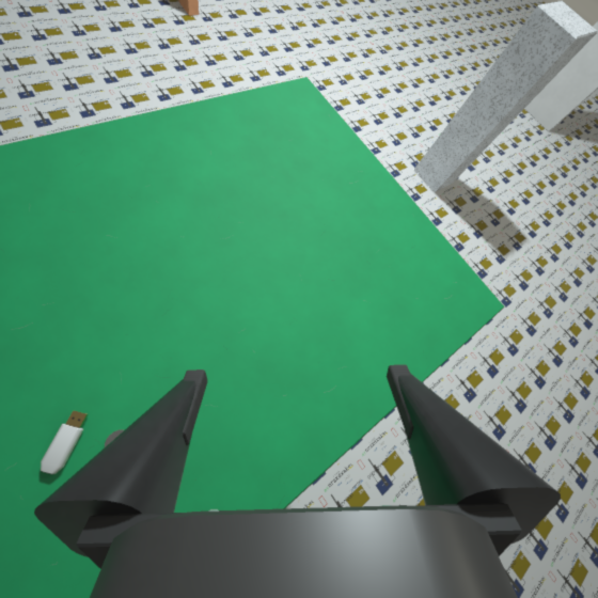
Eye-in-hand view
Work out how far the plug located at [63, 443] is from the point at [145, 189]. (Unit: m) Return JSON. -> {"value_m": 0.286}
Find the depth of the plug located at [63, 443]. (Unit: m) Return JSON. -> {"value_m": 0.257}
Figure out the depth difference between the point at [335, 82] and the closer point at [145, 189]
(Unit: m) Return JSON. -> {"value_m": 1.263}
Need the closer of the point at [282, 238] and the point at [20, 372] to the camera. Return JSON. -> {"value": "point at [20, 372]"}
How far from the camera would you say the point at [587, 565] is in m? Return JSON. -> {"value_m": 0.984}
